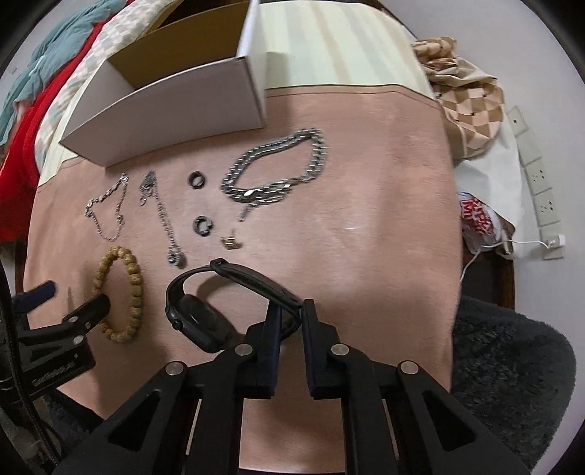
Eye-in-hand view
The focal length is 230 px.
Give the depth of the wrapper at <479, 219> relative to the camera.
40 cm.
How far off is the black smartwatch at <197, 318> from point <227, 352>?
5 cm.
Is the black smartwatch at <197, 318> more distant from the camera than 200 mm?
No.
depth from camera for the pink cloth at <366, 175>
15 cm.
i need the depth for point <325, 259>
14 cm.
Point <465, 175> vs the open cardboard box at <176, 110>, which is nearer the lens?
The open cardboard box at <176, 110>.
